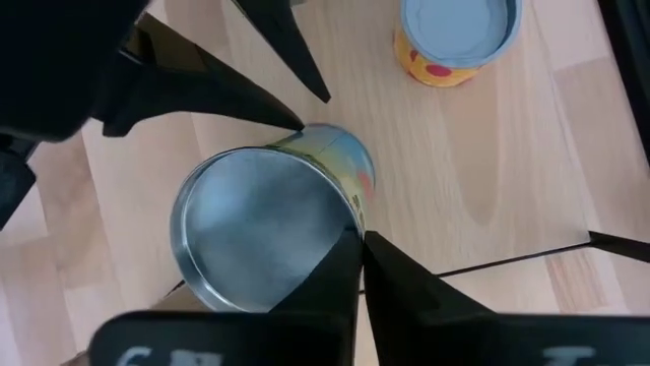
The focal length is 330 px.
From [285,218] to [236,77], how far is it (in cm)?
6.2

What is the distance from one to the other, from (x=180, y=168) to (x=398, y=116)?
174 millimetres

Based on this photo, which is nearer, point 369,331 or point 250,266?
point 250,266

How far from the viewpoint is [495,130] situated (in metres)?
0.21

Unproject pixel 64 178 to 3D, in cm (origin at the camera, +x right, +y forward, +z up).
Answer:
(-21.6, 26.7, 0.6)

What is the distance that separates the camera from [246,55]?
21.8 cm

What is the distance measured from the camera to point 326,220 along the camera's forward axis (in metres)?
0.12

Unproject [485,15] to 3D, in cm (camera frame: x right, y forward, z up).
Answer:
(8.8, 18.1, 9.5)

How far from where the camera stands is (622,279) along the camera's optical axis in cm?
24.4

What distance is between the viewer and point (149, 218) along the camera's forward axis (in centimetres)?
26.2

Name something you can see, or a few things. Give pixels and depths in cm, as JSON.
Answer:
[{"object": "yellow label", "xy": [432, 72], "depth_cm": 19.1}]

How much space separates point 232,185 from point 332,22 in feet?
0.49

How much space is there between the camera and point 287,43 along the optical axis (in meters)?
0.12

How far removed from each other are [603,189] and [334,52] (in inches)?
8.93

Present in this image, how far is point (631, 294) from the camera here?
244 millimetres

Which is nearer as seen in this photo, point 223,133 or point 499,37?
point 499,37

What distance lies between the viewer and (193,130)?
0.863 feet

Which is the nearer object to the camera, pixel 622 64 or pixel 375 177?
pixel 375 177
